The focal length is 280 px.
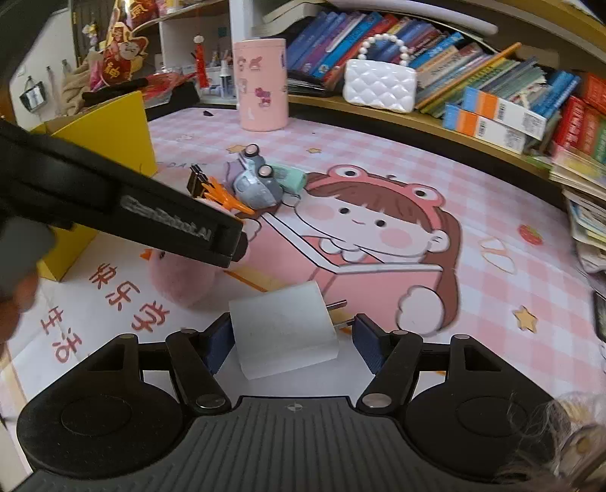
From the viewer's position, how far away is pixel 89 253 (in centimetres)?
22.6

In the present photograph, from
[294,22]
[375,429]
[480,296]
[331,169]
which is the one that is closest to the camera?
[375,429]

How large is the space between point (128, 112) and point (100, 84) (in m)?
0.962

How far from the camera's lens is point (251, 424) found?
49 mm

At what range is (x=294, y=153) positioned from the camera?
1.223ft

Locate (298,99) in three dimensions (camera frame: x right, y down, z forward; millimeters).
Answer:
(10, -298, 496)

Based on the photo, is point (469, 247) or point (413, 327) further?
point (469, 247)

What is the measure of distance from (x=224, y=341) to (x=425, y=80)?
512 millimetres

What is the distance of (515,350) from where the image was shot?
0.474 ft

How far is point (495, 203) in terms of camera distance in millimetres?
286

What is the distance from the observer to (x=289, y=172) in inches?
11.03

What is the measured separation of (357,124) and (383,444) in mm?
519

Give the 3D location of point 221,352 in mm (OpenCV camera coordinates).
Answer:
(-30, 41, 109)

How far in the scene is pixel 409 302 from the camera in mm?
184

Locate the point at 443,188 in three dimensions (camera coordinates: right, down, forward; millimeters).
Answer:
(184, -78, 306)

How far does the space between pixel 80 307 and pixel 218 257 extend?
0.542 ft

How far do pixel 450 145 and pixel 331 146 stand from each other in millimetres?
205

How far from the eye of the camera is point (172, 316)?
17.7 centimetres

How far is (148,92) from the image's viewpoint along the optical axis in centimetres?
61.1

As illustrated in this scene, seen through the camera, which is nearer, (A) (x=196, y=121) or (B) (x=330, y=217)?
(B) (x=330, y=217)

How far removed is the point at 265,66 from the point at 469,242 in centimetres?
38.0

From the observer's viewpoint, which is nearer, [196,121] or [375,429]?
[375,429]

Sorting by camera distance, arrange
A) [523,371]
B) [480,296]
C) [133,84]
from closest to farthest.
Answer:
[523,371], [480,296], [133,84]
